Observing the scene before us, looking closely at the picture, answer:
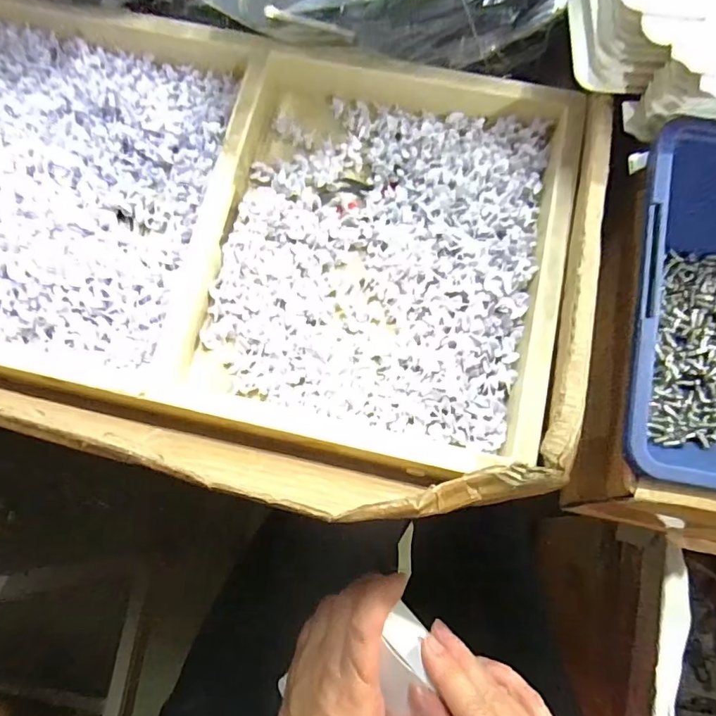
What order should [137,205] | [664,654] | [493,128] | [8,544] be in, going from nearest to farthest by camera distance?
1. [137,205]
2. [493,128]
3. [664,654]
4. [8,544]

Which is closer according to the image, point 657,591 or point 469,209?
point 469,209

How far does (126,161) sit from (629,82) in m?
0.23

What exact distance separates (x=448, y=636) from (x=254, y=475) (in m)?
0.16

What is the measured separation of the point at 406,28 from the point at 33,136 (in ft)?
0.58

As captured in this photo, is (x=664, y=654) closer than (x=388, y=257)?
No

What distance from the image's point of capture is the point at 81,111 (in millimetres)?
244

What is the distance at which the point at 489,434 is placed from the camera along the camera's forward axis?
8.61 inches

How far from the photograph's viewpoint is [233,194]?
24.4 centimetres

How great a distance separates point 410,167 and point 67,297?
0.17m

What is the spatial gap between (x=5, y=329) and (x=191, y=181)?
4.41 inches

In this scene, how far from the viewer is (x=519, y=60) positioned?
10.57 inches

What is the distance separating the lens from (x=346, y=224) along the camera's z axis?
0.25m

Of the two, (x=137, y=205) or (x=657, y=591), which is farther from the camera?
(x=657, y=591)

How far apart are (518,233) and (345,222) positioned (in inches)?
3.21

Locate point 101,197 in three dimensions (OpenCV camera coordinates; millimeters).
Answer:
(-126, -76, 238)

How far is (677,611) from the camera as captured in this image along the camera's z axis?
559 mm

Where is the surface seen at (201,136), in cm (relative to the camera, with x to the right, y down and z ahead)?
(-8.0, -10.8, 25.4)

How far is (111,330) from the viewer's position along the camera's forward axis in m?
0.22

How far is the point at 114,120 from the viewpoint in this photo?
0.25m

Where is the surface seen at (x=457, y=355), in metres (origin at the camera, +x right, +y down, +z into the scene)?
(0.043, 0.001, 0.224)

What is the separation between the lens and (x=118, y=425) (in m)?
0.20

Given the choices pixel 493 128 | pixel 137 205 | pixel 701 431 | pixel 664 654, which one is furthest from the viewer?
pixel 664 654
